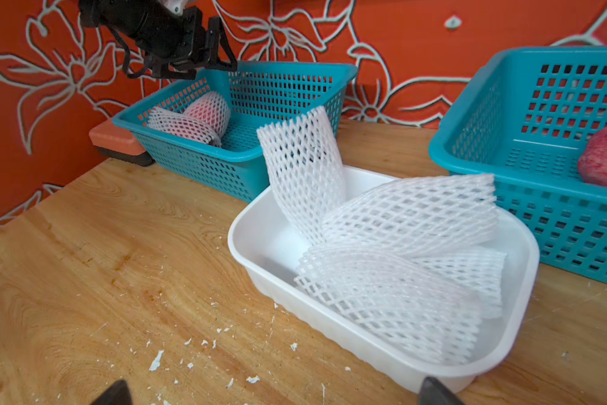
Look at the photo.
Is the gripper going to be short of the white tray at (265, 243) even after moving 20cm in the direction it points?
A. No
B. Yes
B
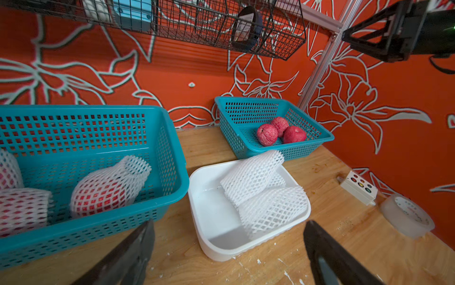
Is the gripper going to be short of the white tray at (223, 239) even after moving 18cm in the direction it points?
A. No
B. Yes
A
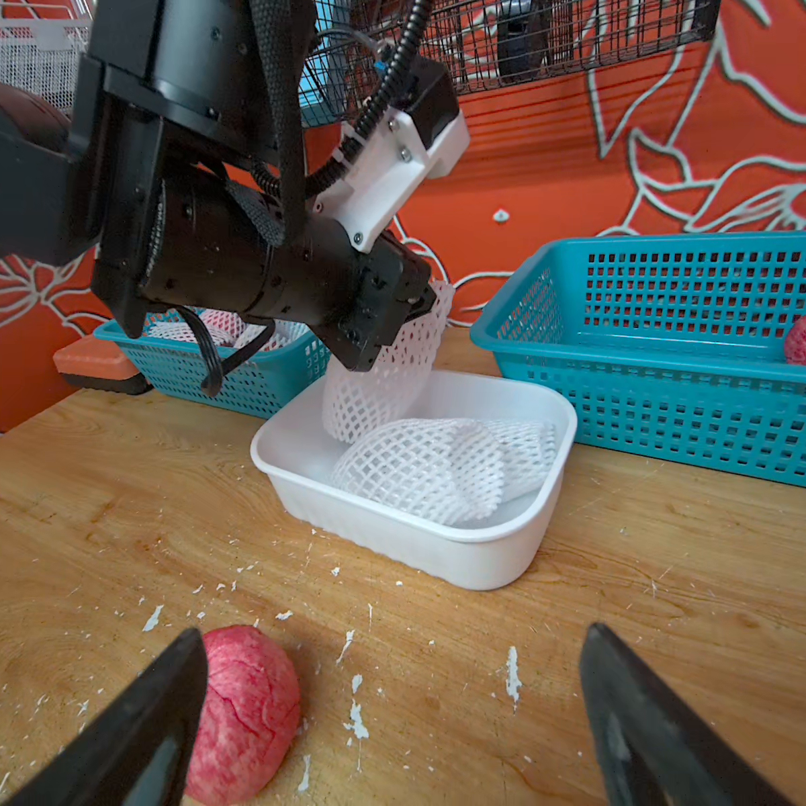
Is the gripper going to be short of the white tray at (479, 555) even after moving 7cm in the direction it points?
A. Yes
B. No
A
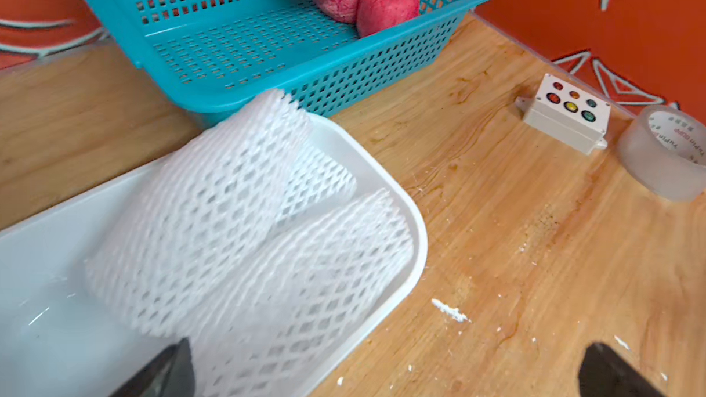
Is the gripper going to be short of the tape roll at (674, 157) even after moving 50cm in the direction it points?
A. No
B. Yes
A
